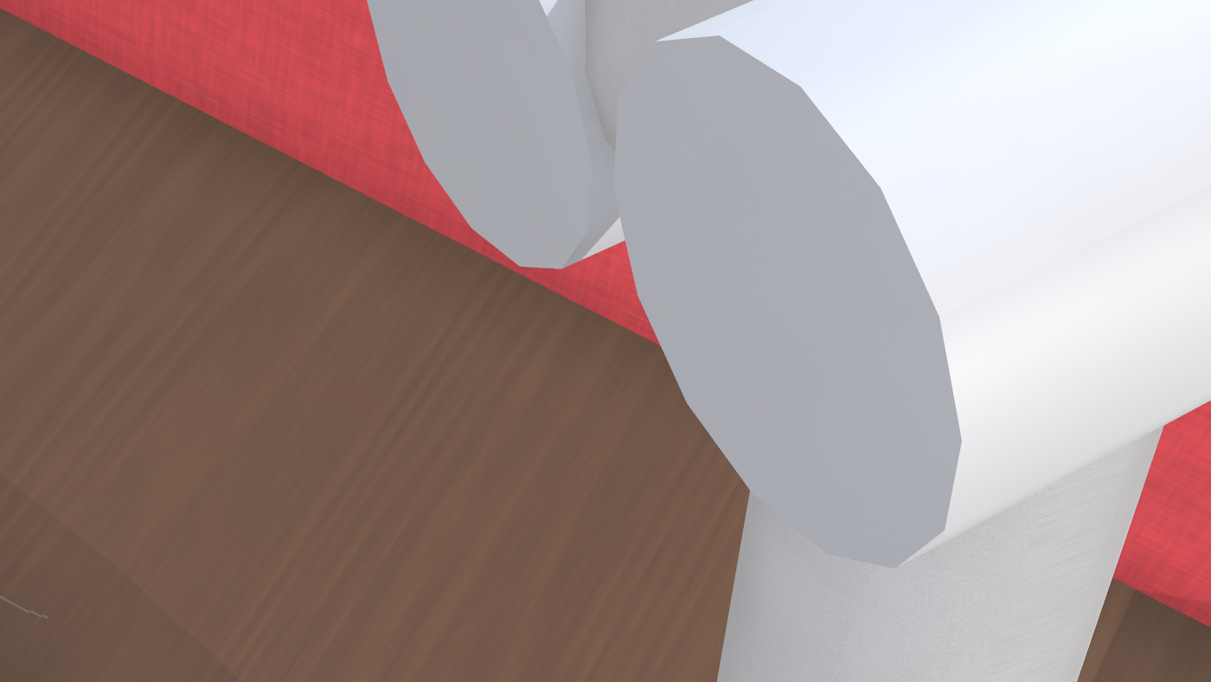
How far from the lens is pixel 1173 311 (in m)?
0.475

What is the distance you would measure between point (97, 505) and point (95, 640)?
0.176 feet

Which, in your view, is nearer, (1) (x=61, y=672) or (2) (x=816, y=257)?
(2) (x=816, y=257)

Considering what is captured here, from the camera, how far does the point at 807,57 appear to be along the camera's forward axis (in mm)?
464

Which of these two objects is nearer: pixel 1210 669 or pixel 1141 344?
pixel 1141 344

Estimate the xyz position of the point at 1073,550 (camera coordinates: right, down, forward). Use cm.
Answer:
(8.9, 4.0, 54.2)

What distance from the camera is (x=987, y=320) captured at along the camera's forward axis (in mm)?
454

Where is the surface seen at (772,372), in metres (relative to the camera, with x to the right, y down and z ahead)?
(0.029, 0.006, 0.503)

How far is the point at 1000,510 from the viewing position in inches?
19.61

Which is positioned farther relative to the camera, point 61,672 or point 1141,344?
point 61,672

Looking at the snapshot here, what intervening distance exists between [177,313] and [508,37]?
44.1 cm

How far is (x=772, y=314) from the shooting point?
0.495 m

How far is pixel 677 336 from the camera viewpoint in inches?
20.84

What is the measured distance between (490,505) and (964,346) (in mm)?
594

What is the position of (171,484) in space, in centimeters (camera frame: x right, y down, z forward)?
(-15.5, 5.1, 102.0)

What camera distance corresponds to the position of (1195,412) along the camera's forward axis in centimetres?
97.0

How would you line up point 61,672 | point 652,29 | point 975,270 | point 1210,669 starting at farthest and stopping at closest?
1. point 1210,669
2. point 61,672
3. point 652,29
4. point 975,270

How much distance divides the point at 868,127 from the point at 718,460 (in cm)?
61.2

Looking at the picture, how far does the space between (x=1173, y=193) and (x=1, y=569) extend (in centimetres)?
61.2

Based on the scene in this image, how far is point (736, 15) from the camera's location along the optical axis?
19.26 inches

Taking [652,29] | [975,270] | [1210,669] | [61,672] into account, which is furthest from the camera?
[1210,669]

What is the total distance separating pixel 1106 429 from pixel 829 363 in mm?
48

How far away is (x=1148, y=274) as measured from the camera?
470 mm
